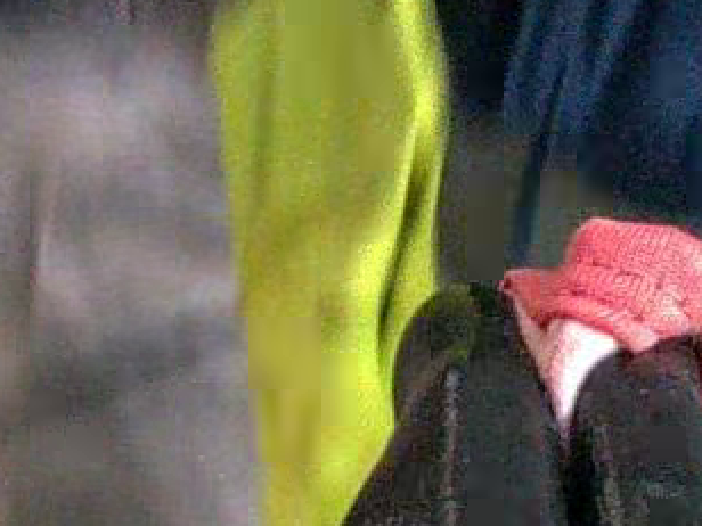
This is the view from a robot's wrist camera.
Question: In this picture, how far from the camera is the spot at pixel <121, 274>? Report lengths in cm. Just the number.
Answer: 106.2

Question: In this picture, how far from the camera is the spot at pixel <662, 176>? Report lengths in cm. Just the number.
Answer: 49.8

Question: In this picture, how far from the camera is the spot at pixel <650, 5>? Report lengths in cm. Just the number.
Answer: 42.9

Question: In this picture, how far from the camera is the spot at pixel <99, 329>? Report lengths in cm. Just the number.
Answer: 100.4

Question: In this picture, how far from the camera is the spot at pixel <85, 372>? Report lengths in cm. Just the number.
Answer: 96.3

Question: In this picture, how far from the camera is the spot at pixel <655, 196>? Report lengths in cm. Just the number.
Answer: 51.6

